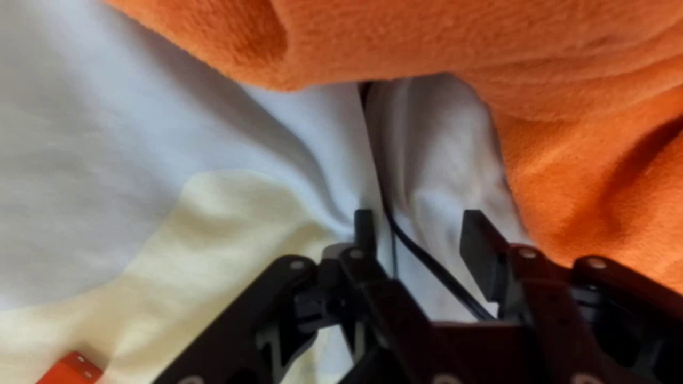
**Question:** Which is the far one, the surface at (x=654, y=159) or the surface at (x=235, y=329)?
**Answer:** I think the surface at (x=654, y=159).

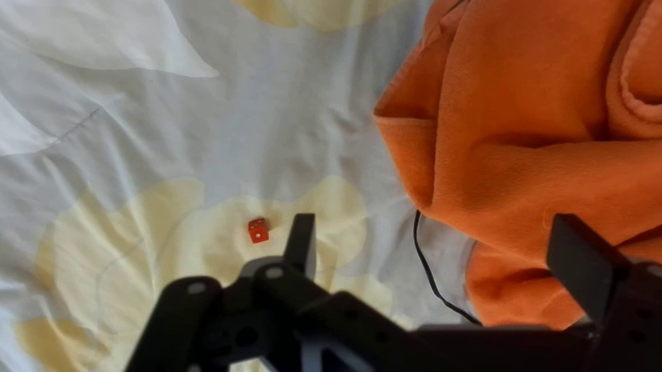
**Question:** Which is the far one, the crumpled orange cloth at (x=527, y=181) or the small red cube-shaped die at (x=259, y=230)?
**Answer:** I think the small red cube-shaped die.

